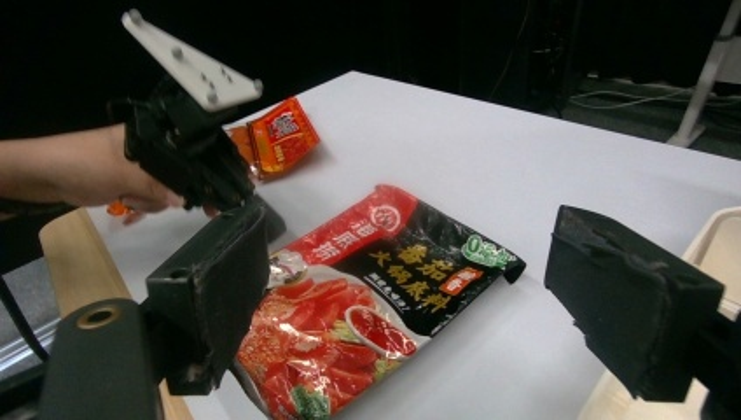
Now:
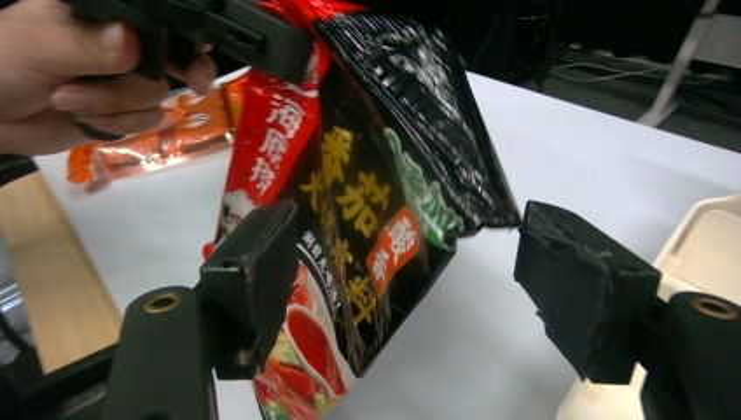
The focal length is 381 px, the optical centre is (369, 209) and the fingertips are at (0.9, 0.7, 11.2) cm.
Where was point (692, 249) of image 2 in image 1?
[715, 257]
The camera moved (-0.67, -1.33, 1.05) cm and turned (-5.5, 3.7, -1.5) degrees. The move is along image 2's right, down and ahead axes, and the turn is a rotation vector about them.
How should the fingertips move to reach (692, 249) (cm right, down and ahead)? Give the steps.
Same point in image 1: (715, 257)
Lens distortion: small
With the camera's turn undone = (715, 257) rotated by (5.5, -3.7, 1.5) degrees = (669, 227)
Disparity in x = 669 − 692 = -23 px
Pixels from centre = 669 − 369 = 300 px
Depth = (focal length × move right − pixels from centre × move ahead) / disparity = (381 × (-0.67) − 300 × 1.05) / (-23) = (-255.27 − 315) / (-23) = -570.27 / (-23) = 24.8 cm
Right of the camera ≈ 21.3 cm
Down from the camera ≈ 2.6 cm
From the fingertips = (right, down, depth) − fingertips = (21.3, 2.6, 24.8) − (0.9, 0.7, 11.2) = (20.4, 1.9, 13.6) cm
Between the fingers? no
